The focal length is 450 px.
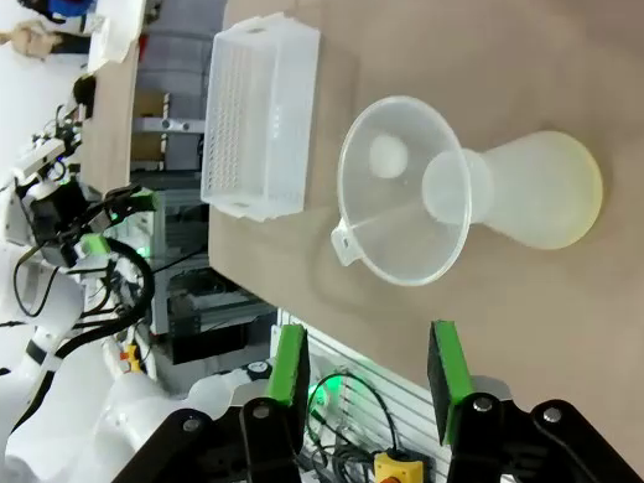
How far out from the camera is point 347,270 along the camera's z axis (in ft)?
1.96

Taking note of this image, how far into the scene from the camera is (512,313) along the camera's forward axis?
0.41m

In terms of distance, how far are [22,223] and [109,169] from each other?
1.38m

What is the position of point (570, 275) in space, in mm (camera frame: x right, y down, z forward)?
(223, 32, 363)

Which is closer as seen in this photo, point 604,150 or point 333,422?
point 604,150

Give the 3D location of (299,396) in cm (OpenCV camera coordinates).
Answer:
(-0.7, 4.2, 11.7)

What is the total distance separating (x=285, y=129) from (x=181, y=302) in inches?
59.68

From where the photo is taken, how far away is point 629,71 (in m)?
0.30

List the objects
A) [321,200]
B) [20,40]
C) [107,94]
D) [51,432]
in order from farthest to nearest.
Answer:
[20,40] > [51,432] > [107,94] > [321,200]

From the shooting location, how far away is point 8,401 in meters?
0.54

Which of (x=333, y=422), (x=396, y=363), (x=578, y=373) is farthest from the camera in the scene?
(x=333, y=422)

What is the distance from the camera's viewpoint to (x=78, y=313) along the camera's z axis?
0.63 metres

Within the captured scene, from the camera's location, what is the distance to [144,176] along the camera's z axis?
2067 millimetres

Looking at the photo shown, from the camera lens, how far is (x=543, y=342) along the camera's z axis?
1.265 ft

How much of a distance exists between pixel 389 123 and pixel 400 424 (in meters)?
0.63

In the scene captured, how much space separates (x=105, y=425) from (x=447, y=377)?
75.2cm

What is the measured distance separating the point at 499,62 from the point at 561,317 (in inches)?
10.06

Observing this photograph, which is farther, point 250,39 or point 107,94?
point 107,94

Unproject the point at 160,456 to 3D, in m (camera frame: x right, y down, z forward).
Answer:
(-0.037, 0.048, 0.088)

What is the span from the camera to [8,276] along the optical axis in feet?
1.62

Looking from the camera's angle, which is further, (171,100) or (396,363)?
(171,100)

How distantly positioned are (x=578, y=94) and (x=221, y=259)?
0.72 meters

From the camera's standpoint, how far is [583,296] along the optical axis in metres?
0.35
